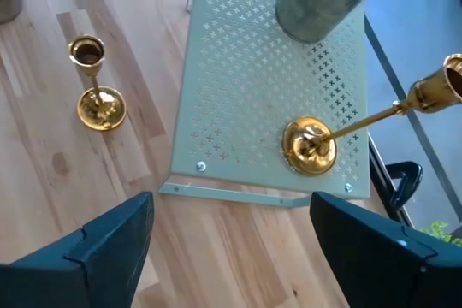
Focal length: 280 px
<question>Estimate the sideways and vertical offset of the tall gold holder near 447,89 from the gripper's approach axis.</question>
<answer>12.2 cm to the right; 3.6 cm up.</answer>
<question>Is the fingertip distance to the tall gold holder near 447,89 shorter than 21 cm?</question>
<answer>Yes.</answer>
